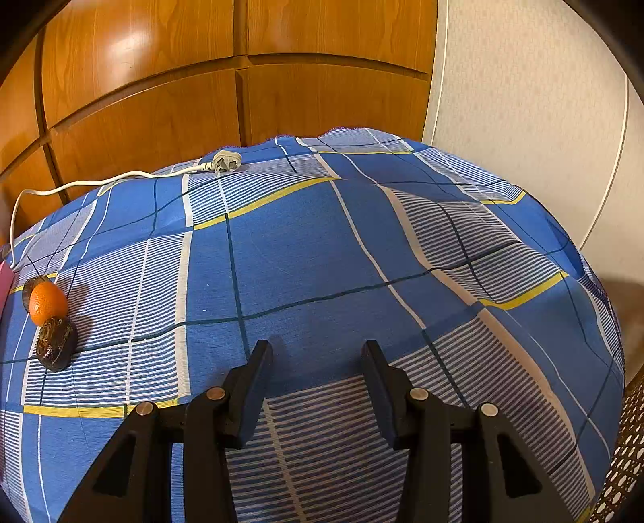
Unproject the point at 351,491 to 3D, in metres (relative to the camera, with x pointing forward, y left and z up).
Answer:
(0.074, -0.014, -0.087)

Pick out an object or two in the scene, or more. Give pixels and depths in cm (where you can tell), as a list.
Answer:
- plug (226, 162): 26.3 cm
- dark oval fruit (56, 348)

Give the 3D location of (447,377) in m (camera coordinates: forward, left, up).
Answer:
(0.111, -0.069, -0.051)

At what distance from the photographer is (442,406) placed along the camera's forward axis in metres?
0.065

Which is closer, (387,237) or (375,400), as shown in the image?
(375,400)

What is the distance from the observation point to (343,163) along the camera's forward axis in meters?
0.299

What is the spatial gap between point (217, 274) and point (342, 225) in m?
0.100

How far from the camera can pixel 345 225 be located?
0.189 metres

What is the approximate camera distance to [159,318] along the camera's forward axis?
13.1cm

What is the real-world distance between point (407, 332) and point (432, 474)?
95mm

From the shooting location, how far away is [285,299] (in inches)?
5.76

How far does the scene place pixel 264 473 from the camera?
7.8 centimetres

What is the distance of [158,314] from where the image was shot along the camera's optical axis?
0.133 m

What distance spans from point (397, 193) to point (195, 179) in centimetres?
19.6

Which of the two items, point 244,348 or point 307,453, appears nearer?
point 307,453

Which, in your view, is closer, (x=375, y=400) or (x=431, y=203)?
(x=375, y=400)

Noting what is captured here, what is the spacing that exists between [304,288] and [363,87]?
1.394 ft

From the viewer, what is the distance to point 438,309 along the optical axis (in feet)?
0.456
